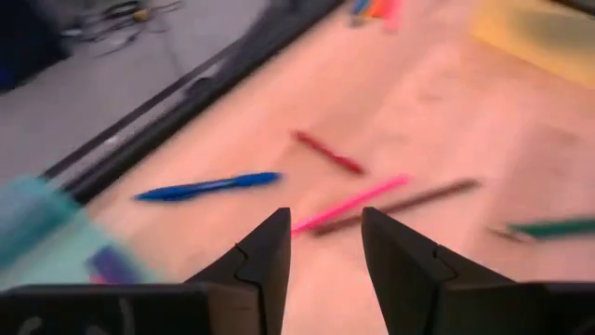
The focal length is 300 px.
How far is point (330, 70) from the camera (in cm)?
38.3
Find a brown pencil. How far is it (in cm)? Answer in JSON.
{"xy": [400, 205], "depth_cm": 26.9}
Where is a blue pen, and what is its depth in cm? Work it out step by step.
Pixel: (209, 186)
Endpoints: (137, 199), (281, 176)
Size in pixels = sqrt((281 - 137)^2 + (199 - 176)^2) = 146 px
Real size: about 13.7 cm
Distance = focal length * real size / size in pixels = 300 * 13.7 / 146 = 28.2 cm
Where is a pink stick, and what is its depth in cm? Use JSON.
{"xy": [349, 205], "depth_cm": 26.9}
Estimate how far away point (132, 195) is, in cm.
28.9
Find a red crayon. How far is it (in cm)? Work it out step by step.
Pixel: (327, 153)
Endpoints: (293, 132), (363, 173)
Size in pixels = sqrt((363 - 293)^2 + (173 - 132)^2) = 81 px
Real size: about 8.5 cm
Distance = focal length * real size / size in pixels = 300 * 8.5 / 81 = 31.5 cm
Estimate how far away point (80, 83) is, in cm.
174.8
